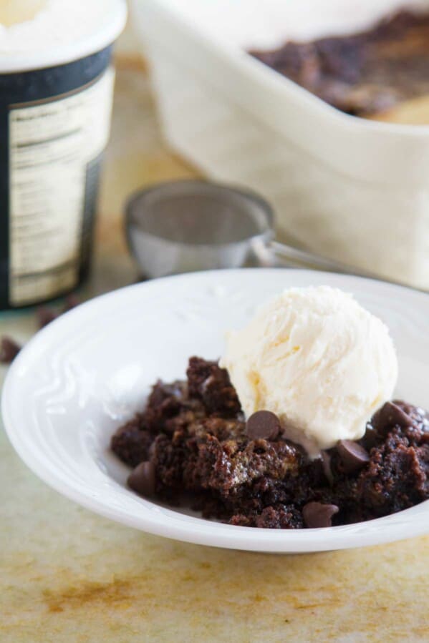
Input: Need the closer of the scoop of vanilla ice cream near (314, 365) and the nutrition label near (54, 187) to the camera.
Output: The scoop of vanilla ice cream.
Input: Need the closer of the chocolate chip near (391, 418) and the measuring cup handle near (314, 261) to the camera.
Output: The chocolate chip.
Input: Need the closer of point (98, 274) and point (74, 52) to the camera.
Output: Point (74, 52).
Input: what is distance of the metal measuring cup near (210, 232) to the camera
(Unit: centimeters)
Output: 61.8 cm.
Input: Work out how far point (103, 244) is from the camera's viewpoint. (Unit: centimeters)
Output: 65.4 cm.
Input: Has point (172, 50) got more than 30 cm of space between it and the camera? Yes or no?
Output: Yes.
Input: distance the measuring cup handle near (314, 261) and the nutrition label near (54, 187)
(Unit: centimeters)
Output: 10.9 cm.
